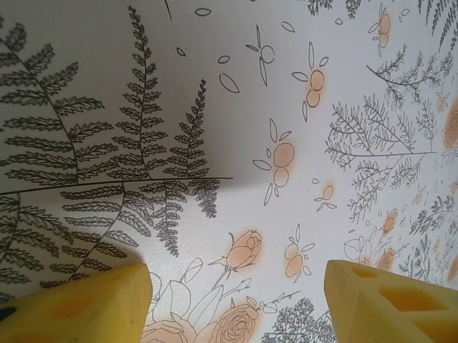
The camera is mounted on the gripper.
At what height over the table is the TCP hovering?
1.8 cm
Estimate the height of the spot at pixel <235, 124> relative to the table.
0.0 cm
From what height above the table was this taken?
8.3 cm
